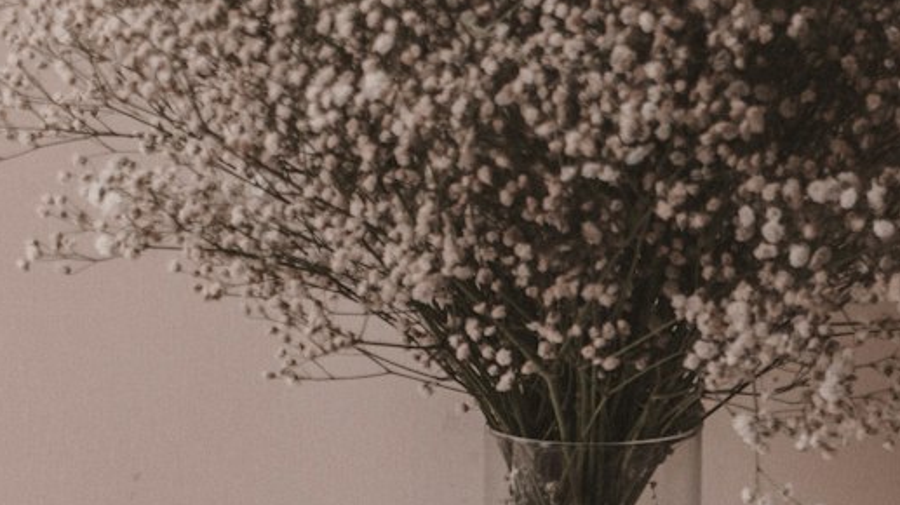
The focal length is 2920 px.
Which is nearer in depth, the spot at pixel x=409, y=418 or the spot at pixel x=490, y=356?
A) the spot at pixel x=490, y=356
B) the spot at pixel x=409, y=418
A)
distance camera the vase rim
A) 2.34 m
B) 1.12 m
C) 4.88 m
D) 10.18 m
B)
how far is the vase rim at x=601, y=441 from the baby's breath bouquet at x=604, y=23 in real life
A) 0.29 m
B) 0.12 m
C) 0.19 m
C)
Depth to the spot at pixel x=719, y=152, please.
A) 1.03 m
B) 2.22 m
A)
